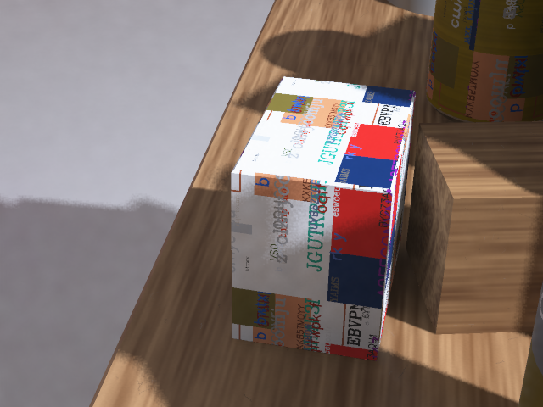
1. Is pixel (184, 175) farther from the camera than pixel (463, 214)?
Yes
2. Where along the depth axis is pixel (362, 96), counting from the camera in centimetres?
Roughly 35.3 centimeters
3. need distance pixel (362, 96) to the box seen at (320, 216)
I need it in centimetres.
Roughly 6.7 centimeters
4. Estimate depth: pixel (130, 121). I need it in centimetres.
Roughly 233.5 centimeters
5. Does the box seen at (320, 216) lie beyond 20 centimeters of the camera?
Yes
